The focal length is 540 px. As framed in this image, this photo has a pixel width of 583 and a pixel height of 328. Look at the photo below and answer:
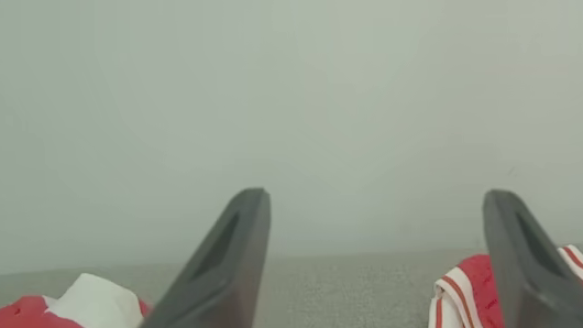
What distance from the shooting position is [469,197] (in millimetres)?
605

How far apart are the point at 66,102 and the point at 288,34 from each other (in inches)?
9.29

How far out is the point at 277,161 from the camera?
592 mm

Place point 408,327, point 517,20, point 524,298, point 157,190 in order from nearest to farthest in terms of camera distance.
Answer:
point 524,298, point 408,327, point 517,20, point 157,190

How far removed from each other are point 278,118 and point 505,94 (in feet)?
0.815

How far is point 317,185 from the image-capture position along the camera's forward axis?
23.68 inches

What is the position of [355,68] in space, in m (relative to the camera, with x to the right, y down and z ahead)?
(0.068, -0.099, 0.558)

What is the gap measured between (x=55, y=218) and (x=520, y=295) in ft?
2.005

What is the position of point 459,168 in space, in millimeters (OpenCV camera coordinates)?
(193, 5, 594)

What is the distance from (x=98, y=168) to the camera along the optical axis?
1.954 ft

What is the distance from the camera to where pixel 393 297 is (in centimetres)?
37.6

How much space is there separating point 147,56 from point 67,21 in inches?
3.13

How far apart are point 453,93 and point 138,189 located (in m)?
0.359

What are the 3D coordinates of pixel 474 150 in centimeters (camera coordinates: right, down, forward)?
(20.8, -1.6, 58.6)

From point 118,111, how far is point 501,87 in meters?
0.405

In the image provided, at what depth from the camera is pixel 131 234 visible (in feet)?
2.038

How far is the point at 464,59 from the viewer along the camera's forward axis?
0.553 m

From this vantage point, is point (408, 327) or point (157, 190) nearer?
point (408, 327)

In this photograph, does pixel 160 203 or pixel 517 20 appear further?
pixel 160 203

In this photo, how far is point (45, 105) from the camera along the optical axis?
0.574 meters

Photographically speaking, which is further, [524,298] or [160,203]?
[160,203]

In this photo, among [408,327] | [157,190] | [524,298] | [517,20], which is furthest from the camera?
[157,190]

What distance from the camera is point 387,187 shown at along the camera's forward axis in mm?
601
